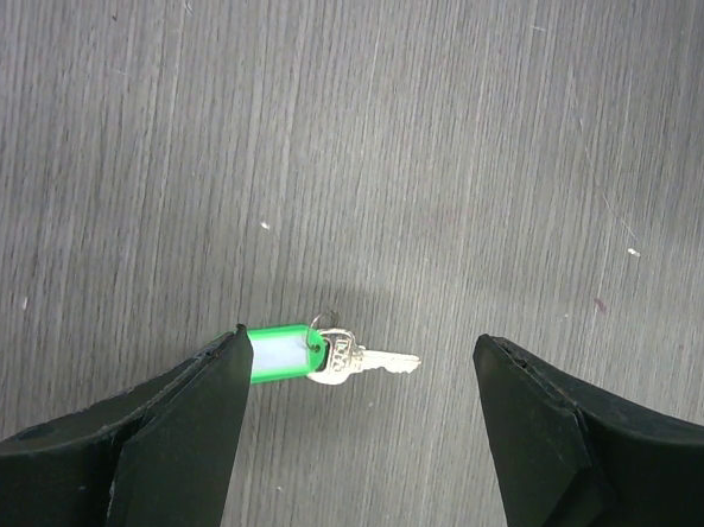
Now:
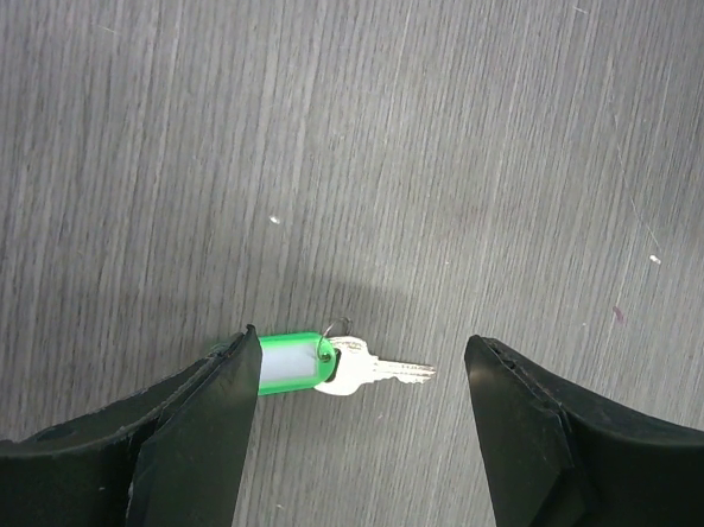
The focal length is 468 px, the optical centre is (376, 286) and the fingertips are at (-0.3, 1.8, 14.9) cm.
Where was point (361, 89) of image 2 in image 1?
[337, 109]
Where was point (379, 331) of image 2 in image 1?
[365, 323]
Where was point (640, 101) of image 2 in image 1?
[604, 105]
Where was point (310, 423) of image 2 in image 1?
[304, 409]
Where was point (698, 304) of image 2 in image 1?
[683, 294]
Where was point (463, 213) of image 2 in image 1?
[439, 214]
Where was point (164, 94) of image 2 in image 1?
[167, 122]
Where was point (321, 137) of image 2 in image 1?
[303, 152]
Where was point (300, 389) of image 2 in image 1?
[294, 377]
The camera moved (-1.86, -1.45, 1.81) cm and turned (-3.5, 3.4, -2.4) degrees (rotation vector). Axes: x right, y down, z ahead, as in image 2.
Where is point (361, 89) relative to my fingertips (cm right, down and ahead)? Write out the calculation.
In image 1: (337, 109)
Lens distortion: small
Without the rotation = (337, 109) rotated by (3.5, -3.4, 2.4) degrees = (316, 72)
Parallax in x = 316 - 361 = -45 px
Pixels from centre = 316 - 376 = -60 px
Depth = (focal length * move right - pixels from centre * move ahead) / parallax = (468 * (-1.86) - (-60) * 1.81) / (-45) = (-870.48 - (-108.6)) / (-45) = -761.88 / (-45) = 16.9 cm
Right of the camera = (x - centre x) * depth / focal length = (361 - 376) * 16.9 / 468 = -0.5 cm
Down from the camera = (y - centre y) * depth / focal length = (89 - 286) * 16.9 / 468 = -7.1 cm
From the fingertips = (right, down, depth) - fingertips = (-0.5, -7.1, 16.9) - (-0.3, 1.8, 14.9) = (-0.2, -8.9, 2.0) cm
If I closed now, would that point be between the fingertips? no
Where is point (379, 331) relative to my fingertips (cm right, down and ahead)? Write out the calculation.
In image 1: (365, 323)
Lens distortion: small
Without the rotation = (365, 323) rotated by (3.5, -3.4, 2.4) degrees = (336, 293)
Parallax in x = 336 - 379 = -43 px
Pixels from centre = 336 - 376 = -40 px
Depth = (focal length * move right - pixels from centre * move ahead) / parallax = (468 * (-1.86) - (-40) * 1.81) / (-43) = (-870.48 - (-72.4)) / (-43) = -798.08 / (-43) = 18.6 cm
Right of the camera = (x - centre x) * depth / focal length = (379 - 376) * 18.6 / 468 = 0.1 cm
Down from the camera = (y - centre y) * depth / focal length = (331 - 286) * 18.6 / 468 = 1.8 cm
From the fingertips = (right, down, depth) - fingertips = (0.1, 1.8, 18.6) - (-0.3, 1.8, 14.9) = (0.4, 0.0, 3.7) cm
If I closed now, would that point be between the fingertips? no
